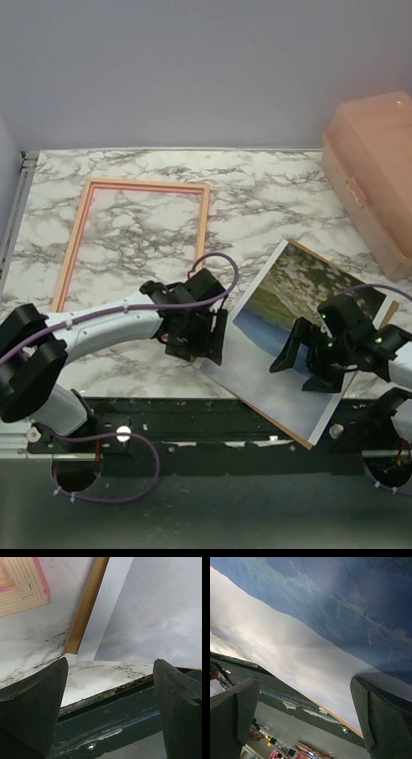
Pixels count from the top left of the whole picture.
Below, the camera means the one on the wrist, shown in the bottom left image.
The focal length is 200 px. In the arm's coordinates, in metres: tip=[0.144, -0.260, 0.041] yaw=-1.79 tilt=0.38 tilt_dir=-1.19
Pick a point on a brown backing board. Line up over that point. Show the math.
Brown backing board: at (93, 590)
Spot straight below the gripper: (103, 645)
Offset right in the picture ≈ -0.004 m
Offset up in the picture ≈ 0.048 m
Picture right, in the arm's axes = (cos(yaw), sin(yaw)) = (cos(-1.79), sin(-1.79)) = (-0.217, -0.976)
Picture up, in the arm's axes = (-sin(yaw), cos(yaw)) = (0.976, -0.217)
Move = offset right × picture right + offset up × picture up = -0.004 × (-0.217, -0.976) + 0.048 × (0.976, -0.217) = (0.048, -0.007) m
Target = tip + move = (0.144, -0.260) + (0.048, -0.007) = (0.192, -0.267) m
Distance to move = √(0.048² + (-0.007)²) = 0.049 m
Lined up before the move (within 0.02 m)? 0.049 ≥ 0.02, so no
